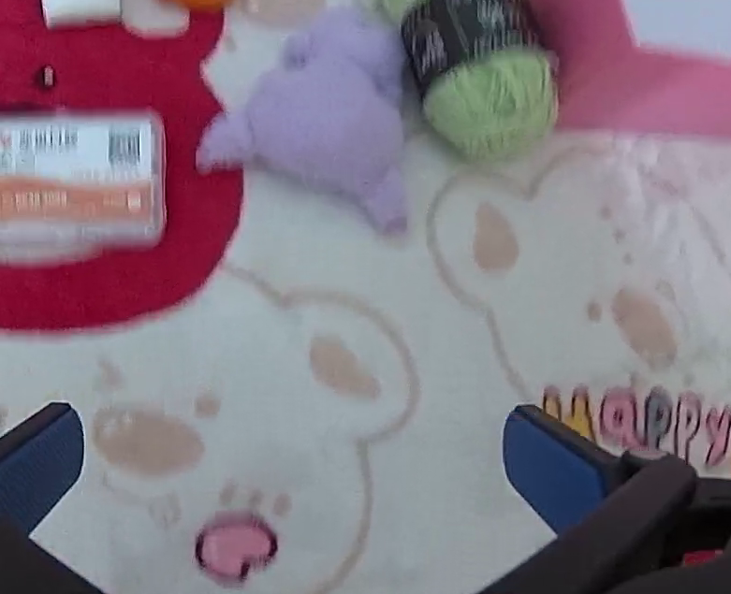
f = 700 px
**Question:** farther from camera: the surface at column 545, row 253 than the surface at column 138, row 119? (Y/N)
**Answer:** Y

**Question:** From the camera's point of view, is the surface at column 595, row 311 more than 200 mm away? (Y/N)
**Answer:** Y

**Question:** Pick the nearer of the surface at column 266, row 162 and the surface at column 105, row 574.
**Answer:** the surface at column 105, row 574

